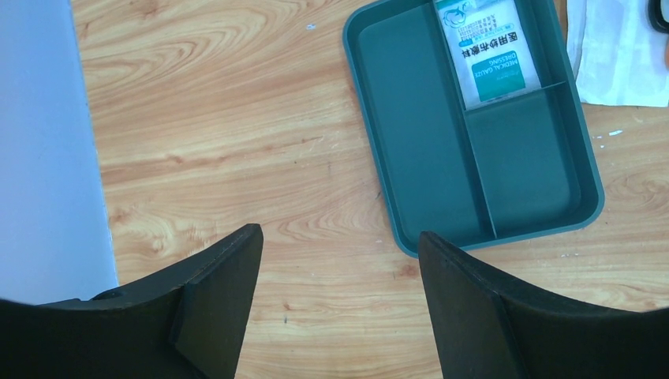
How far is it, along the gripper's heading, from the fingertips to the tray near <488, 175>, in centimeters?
11.7 cm.
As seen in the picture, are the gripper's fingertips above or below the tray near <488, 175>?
Below.
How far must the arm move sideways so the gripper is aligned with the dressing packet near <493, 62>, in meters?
0.123 m to the right.
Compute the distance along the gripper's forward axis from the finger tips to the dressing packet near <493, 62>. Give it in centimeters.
18.0 cm.
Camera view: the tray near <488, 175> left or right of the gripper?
Right.
